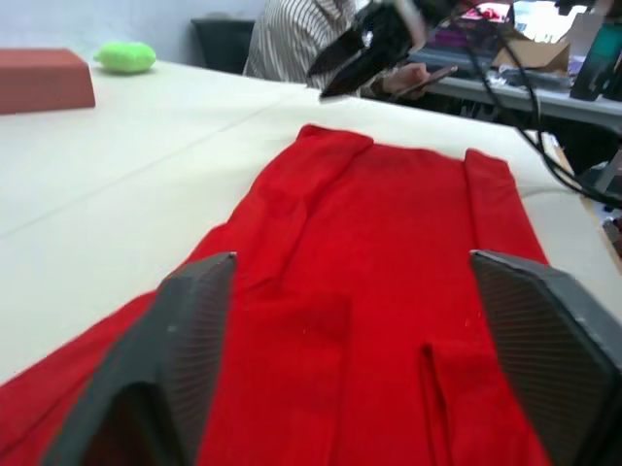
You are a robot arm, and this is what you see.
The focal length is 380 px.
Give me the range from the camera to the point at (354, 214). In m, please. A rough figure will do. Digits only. 0.31
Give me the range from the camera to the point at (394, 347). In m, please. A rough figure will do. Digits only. 0.20
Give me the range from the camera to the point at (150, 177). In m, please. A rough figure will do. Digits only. 0.36
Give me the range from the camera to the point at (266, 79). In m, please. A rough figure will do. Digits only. 0.97
